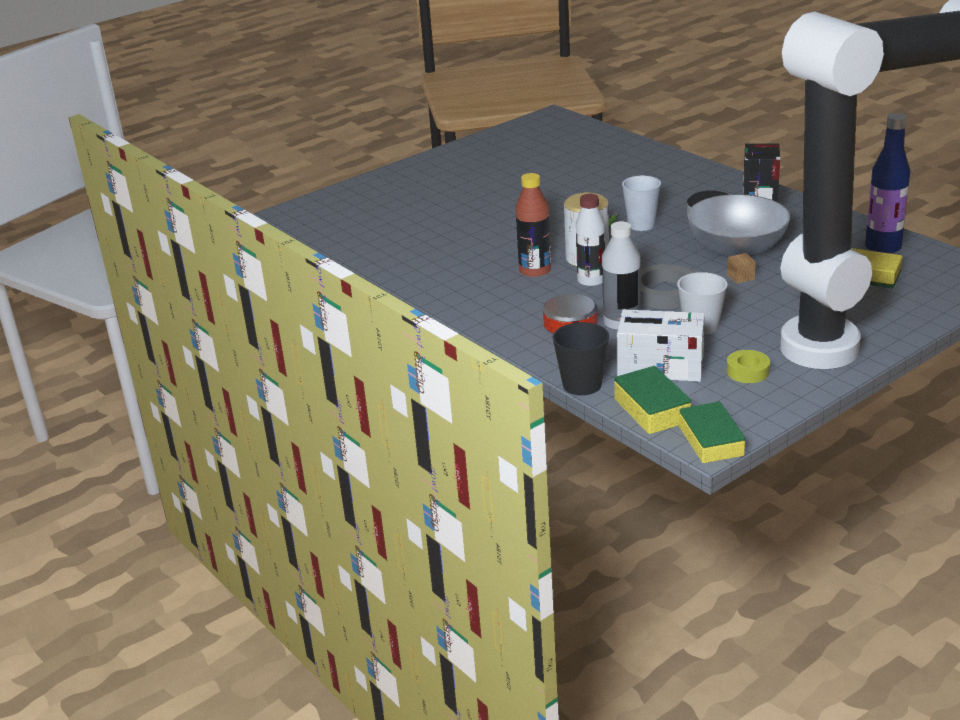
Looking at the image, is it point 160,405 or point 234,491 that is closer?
point 234,491

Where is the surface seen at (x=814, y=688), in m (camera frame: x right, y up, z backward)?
(0.560, -0.550, -2.174)

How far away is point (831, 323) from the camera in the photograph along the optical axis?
186.6 cm

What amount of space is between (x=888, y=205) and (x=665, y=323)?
516mm

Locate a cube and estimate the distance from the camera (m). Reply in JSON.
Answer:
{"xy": [741, 268], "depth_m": 2.108}

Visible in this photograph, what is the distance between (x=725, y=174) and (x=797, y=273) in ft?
2.247

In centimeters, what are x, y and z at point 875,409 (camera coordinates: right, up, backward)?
(87.0, -10.9, -285.6)

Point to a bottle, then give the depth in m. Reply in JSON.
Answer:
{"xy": [533, 228], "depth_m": 2.140}

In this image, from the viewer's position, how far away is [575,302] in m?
2.029

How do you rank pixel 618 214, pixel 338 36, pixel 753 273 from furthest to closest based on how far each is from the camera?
pixel 338 36, pixel 618 214, pixel 753 273

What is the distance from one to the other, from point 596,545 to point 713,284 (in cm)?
72.3

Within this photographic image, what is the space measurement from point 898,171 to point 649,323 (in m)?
0.547

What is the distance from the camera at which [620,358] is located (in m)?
1.883

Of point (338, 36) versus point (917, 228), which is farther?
point (338, 36)

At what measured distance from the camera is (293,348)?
71.48 inches

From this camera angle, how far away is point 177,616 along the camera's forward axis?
2430 mm

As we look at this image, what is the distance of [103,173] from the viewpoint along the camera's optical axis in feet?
7.080

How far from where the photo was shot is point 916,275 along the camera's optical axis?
2.103m

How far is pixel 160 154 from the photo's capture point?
4426 millimetres
